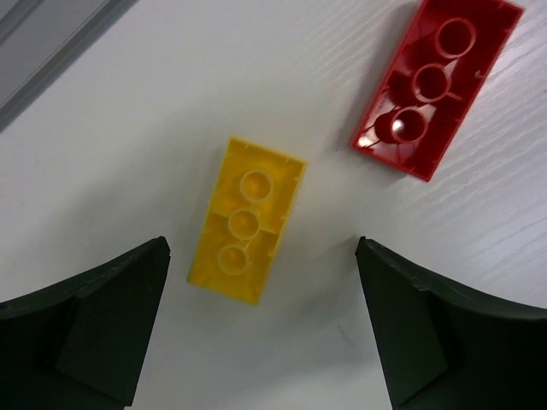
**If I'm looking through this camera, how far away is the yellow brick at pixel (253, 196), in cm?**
13.4 cm

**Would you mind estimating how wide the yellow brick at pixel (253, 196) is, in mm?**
32 mm

